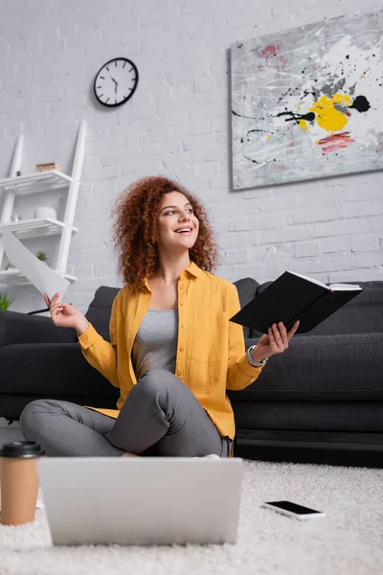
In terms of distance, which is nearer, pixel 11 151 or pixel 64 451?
pixel 64 451

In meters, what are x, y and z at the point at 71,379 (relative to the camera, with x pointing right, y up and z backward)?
(-0.48, -0.37, -2.36)

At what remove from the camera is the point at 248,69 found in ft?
11.0

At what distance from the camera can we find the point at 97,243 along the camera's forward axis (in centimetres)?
368

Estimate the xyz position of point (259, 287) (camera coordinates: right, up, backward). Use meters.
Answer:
(0.33, 0.00, -2.87)

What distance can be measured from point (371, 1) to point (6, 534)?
3125 millimetres

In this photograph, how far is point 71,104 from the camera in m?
3.89

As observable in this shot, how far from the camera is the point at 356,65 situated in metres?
3.06

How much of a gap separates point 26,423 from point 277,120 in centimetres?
226

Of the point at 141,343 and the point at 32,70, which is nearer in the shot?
the point at 141,343

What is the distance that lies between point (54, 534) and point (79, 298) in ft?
9.30

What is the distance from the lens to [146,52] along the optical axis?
3.70 meters

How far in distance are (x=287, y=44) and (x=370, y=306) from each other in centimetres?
161

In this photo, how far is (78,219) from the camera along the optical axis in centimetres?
377

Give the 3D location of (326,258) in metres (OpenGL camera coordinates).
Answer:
(0.70, 0.15, -3.06)

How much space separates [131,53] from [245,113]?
952 mm

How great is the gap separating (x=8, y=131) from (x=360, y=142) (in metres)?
2.41

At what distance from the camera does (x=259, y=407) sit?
2061 millimetres

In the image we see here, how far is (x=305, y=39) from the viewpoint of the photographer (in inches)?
126

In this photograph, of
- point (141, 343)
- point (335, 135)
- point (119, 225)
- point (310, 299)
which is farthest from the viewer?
point (335, 135)

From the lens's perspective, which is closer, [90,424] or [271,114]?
[90,424]

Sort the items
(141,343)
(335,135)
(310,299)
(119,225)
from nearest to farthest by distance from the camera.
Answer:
1. (310,299)
2. (141,343)
3. (119,225)
4. (335,135)

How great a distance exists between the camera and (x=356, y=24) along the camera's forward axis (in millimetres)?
3090
